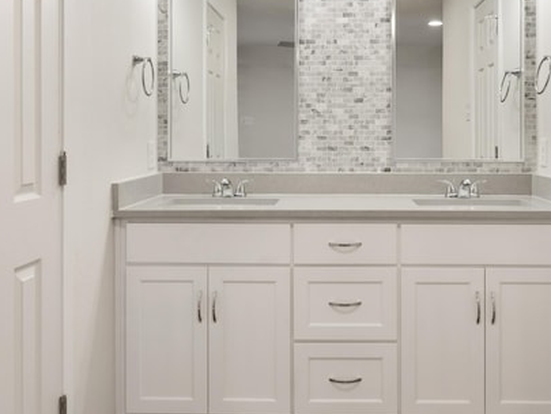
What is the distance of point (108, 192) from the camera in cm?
247

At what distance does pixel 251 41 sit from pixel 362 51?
1.70 feet

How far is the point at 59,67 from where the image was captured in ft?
6.64

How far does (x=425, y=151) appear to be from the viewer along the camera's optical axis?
3.01 m

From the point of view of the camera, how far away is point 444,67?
2.97 metres

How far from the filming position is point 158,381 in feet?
8.45

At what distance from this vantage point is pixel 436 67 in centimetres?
297

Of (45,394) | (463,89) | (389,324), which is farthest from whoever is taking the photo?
(463,89)

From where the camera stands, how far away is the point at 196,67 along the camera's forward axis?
311 centimetres

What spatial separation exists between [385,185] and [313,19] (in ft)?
2.76

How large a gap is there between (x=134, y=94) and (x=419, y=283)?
54.4 inches

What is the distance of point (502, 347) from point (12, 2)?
6.45 feet

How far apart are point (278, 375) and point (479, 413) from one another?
77 cm

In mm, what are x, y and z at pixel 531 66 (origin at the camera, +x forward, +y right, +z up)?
(2918, 1165, 642)

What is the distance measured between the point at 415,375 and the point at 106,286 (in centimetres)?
119

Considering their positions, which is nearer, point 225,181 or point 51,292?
point 51,292

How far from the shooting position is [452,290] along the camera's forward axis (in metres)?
2.44

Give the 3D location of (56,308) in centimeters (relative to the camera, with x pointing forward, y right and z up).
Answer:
(206, -65, -30)

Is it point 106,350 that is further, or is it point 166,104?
point 166,104

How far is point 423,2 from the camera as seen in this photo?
2960 millimetres

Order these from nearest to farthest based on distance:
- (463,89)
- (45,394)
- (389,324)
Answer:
1. (45,394)
2. (389,324)
3. (463,89)

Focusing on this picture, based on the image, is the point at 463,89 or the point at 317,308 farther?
the point at 463,89

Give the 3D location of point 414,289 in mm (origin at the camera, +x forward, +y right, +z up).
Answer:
(2455, 519, -308)
